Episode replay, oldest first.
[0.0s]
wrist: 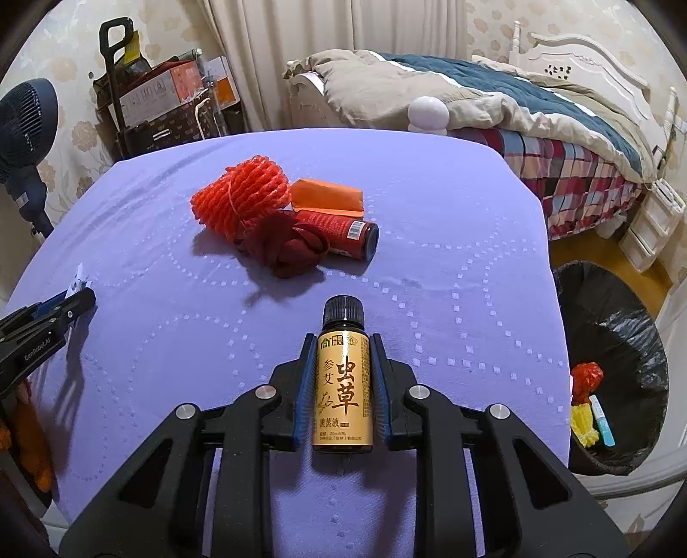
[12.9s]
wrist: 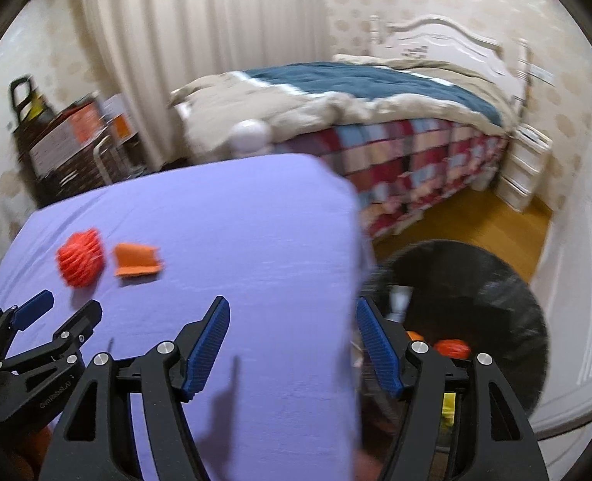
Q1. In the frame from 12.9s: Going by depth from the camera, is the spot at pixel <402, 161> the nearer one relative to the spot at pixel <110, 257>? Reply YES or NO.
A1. NO

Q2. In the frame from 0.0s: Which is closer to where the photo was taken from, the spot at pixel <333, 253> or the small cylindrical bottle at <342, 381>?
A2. That would be the small cylindrical bottle at <342, 381>.

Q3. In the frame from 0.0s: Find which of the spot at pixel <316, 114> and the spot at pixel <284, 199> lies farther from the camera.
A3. The spot at pixel <316, 114> lies farther out.

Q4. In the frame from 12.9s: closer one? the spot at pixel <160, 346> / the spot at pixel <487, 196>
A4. The spot at pixel <160, 346> is in front.

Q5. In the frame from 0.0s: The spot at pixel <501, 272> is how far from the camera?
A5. Approximately 5.9 in.

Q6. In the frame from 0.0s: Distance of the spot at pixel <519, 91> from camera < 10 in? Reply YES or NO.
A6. NO

